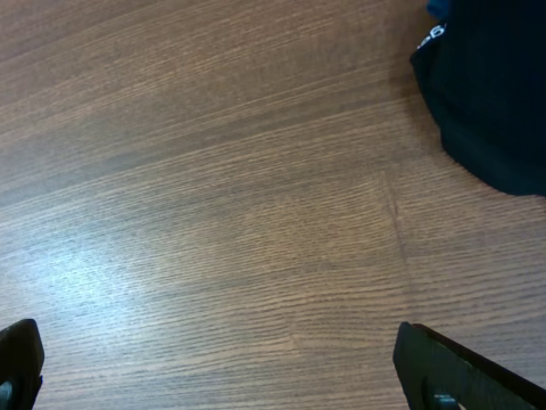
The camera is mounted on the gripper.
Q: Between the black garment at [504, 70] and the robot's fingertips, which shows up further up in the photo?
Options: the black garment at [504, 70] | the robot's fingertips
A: the black garment at [504, 70]
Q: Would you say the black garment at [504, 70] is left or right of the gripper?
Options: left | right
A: right
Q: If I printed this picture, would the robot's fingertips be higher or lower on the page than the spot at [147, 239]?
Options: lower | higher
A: lower
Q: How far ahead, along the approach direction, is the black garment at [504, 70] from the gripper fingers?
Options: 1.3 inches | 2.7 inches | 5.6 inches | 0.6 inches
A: 5.6 inches
